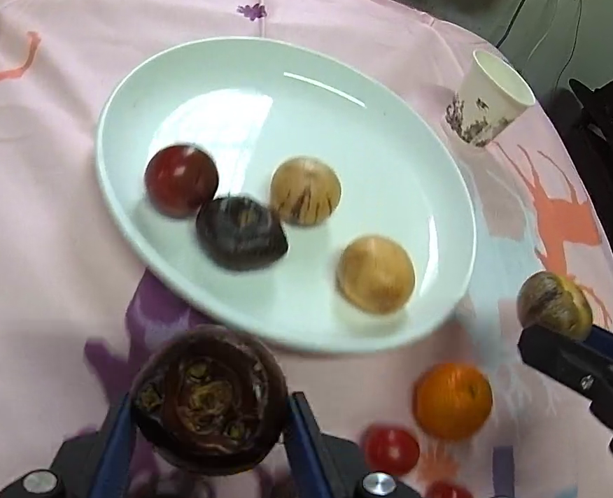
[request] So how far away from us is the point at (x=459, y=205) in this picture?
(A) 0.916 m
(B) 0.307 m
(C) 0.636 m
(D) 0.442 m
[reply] B
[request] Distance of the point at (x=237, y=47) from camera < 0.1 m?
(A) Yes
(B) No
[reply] B
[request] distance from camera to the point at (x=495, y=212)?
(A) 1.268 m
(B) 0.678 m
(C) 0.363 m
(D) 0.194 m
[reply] C
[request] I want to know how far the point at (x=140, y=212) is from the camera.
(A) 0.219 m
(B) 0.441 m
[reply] A
